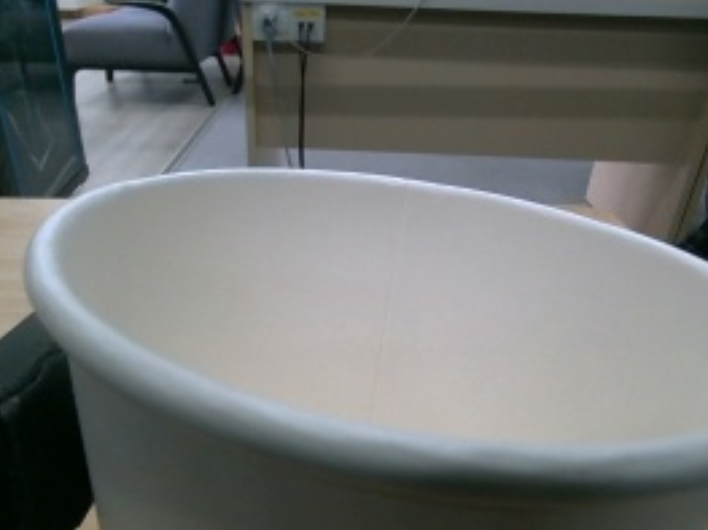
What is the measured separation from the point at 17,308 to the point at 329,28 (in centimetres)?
126.5

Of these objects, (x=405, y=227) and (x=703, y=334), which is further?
(x=405, y=227)

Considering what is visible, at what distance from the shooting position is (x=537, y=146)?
5.082 ft

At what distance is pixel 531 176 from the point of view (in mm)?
2320

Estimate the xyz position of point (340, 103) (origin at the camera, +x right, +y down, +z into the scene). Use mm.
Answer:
(-35, -405, 1472)

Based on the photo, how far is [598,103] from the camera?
4.910 ft

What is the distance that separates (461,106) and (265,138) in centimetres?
50.7

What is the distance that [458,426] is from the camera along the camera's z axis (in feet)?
0.41

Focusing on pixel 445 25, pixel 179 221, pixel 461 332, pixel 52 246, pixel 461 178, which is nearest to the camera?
pixel 52 246

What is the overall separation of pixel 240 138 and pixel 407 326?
2633 mm

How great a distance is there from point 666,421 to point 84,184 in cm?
225.5

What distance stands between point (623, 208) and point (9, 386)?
205.3 centimetres

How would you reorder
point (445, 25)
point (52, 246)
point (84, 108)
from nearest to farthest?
point (52, 246) < point (445, 25) < point (84, 108)

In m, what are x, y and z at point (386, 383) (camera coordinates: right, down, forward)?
(0.007, 0.026, 0.129)

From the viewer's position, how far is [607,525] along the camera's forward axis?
47mm

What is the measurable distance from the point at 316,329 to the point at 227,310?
2.2cm

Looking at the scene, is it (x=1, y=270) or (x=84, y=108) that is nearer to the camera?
(x=1, y=270)

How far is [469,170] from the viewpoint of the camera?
232.8cm

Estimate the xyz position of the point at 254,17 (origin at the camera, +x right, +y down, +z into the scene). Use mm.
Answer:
(-232, -575, 1357)

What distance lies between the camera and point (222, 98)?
3285 mm

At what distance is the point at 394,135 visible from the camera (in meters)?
1.52

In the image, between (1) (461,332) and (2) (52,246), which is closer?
(2) (52,246)

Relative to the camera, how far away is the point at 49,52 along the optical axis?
170.3 cm
